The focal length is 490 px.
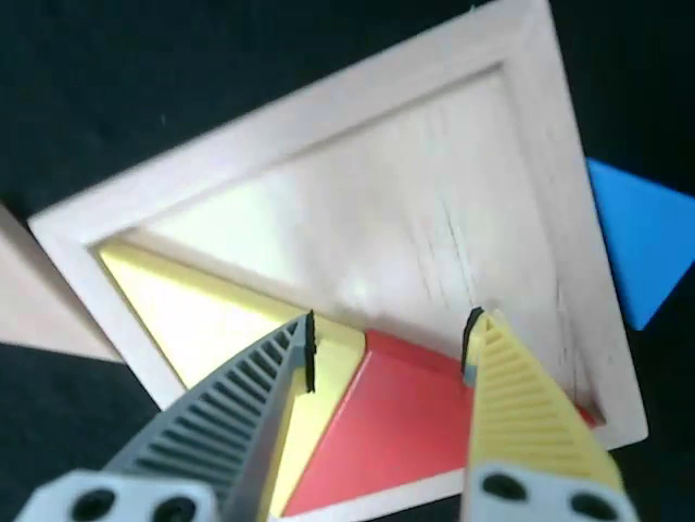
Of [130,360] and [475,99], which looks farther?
[130,360]

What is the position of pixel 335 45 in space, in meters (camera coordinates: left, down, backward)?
(0.000, -0.042, -0.100)

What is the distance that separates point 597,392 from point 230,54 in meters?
0.122

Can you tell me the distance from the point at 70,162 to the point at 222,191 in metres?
0.034

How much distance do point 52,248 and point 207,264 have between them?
0.118ft

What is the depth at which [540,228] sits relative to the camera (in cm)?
11.3

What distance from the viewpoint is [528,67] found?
96 millimetres

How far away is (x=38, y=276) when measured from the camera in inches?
4.73

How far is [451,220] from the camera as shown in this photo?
0.114 metres

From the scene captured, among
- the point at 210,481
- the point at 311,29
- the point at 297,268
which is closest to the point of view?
the point at 210,481

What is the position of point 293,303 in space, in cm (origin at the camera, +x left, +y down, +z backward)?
(1.1, 1.2, -12.5)

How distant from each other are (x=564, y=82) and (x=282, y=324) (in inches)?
3.22

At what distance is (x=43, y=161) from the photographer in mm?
110

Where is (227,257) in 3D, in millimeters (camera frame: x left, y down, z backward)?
(26, 1, -118)

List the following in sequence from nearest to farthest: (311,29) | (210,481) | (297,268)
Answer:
(210,481), (311,29), (297,268)

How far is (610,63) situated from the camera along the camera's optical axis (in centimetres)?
10.1

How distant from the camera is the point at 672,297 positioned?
0.123 m

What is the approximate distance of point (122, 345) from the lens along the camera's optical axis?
0.126 m

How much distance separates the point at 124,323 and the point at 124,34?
0.067 m

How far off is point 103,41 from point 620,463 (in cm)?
17.4

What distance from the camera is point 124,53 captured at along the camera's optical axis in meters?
0.101

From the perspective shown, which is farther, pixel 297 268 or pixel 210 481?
pixel 297 268

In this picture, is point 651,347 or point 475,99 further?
point 651,347
